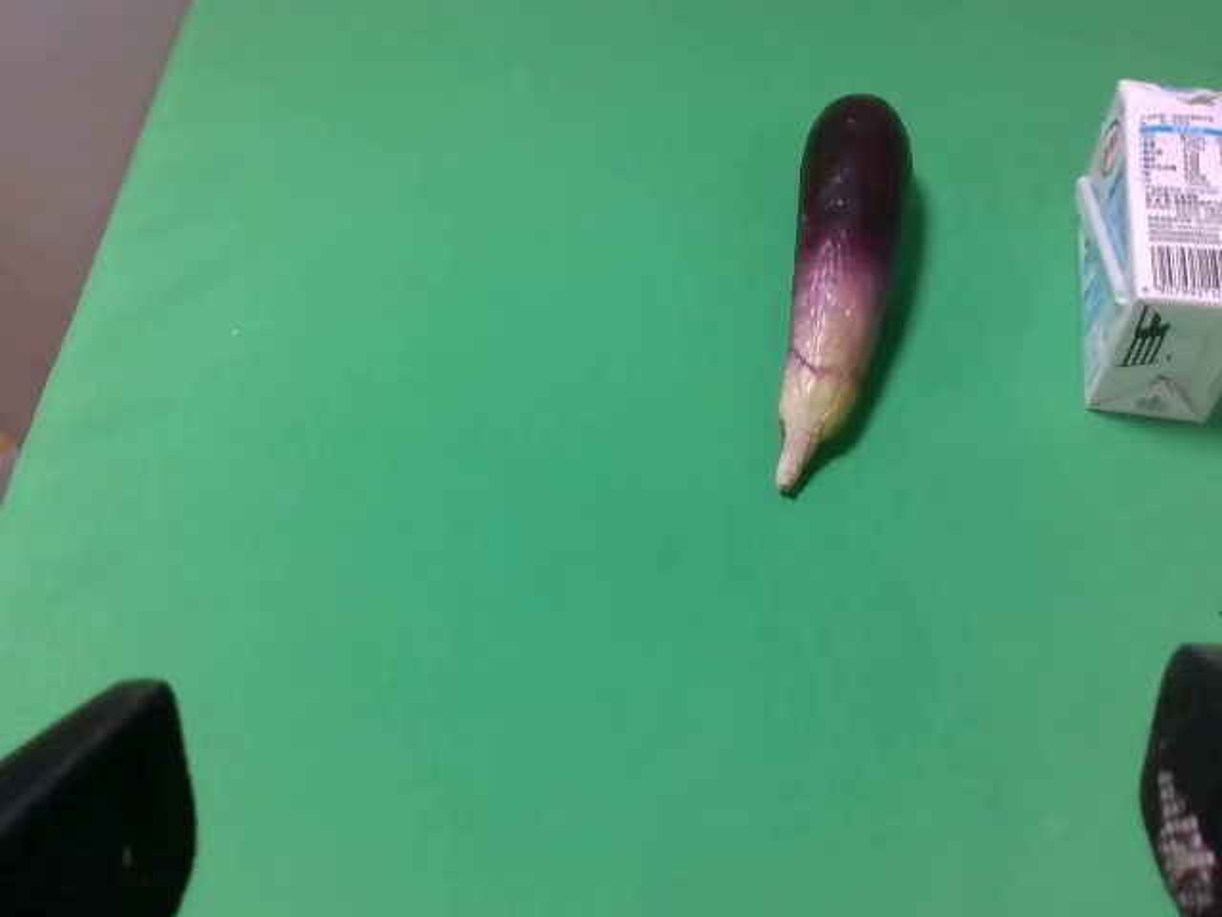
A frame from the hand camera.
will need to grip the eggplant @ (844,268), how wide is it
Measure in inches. 1.3
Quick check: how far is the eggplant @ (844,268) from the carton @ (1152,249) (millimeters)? 97
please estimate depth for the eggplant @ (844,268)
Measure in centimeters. 41.1
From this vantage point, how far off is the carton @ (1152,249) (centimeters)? 37.1
